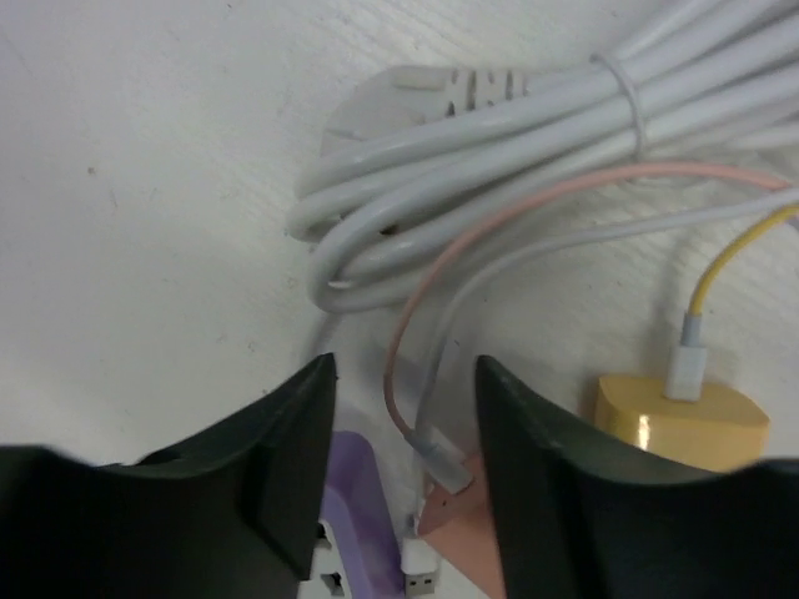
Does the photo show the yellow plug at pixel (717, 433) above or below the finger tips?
Below
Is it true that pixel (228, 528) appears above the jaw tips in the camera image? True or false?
False
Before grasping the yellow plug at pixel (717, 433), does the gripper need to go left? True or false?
False
